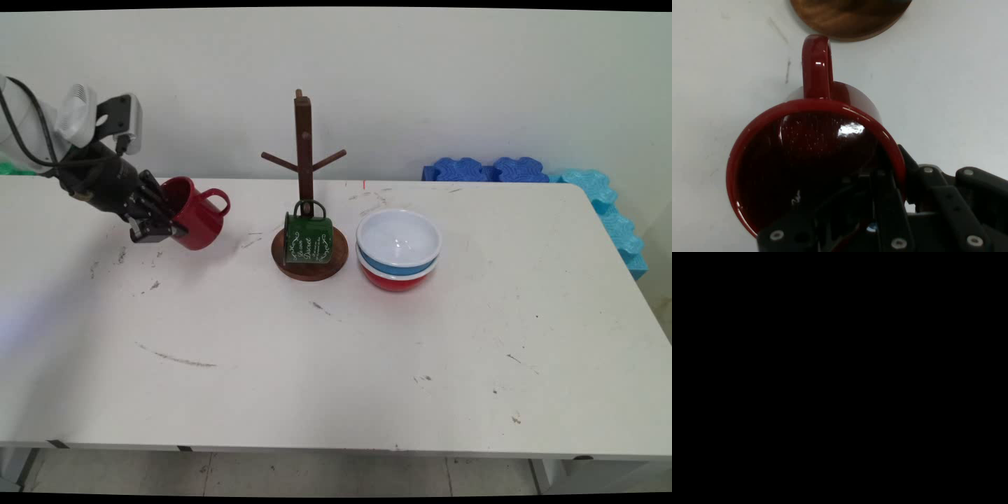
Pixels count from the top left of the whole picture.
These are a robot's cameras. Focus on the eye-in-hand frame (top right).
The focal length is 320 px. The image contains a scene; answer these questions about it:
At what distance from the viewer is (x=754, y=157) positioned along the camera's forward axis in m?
0.19

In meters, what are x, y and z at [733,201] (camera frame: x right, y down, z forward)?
(-0.056, 0.040, 0.168)

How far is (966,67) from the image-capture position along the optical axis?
1.086 ft

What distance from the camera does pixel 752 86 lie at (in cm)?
35.8

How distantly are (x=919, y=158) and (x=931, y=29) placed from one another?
0.457 feet

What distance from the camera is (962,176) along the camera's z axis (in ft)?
0.49

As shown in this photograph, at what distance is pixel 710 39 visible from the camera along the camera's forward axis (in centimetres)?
37.3

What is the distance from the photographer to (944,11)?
1.138ft

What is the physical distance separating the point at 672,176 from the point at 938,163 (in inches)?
11.23

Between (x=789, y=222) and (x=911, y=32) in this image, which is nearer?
(x=789, y=222)

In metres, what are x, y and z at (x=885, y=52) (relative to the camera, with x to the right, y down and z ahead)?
(0.049, -0.079, 0.345)

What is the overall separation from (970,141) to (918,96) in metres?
0.07

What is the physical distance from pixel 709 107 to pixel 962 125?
10.78 inches

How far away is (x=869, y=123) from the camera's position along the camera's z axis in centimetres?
15.1

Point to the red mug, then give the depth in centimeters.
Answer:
(814, 157), 21.8 centimeters

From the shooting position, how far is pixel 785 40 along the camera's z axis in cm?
36.5

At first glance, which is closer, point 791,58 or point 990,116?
point 990,116

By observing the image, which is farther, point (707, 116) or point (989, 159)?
point (707, 116)
